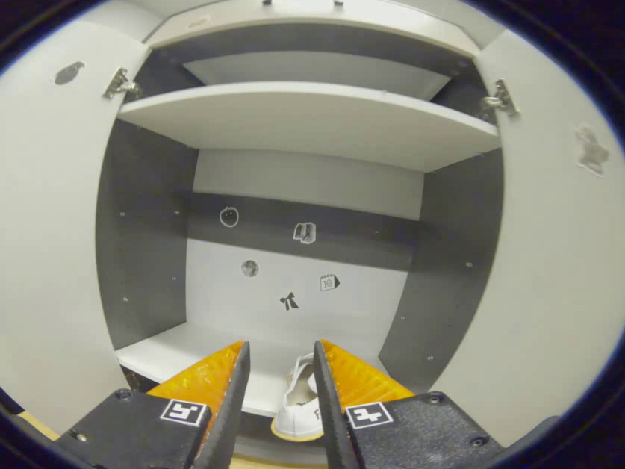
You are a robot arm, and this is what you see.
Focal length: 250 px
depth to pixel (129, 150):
10.3 inches.
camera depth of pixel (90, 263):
8.3 inches.
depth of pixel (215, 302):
19.6 inches.
